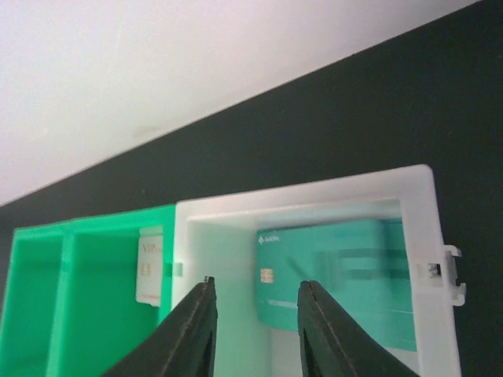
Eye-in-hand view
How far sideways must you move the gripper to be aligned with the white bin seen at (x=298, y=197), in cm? right 1.7 cm
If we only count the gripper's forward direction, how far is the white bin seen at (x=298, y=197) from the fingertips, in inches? 1.6 in
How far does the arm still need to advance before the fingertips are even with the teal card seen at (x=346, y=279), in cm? 5.5 cm
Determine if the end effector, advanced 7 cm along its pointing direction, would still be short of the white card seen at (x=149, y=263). yes
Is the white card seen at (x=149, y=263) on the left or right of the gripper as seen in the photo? left
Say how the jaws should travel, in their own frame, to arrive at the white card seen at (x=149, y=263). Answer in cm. left 8.6 cm, down 9.3 cm, forward 12.7 cm
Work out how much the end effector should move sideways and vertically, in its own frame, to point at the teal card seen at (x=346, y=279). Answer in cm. right 4.8 cm, down 4.2 cm
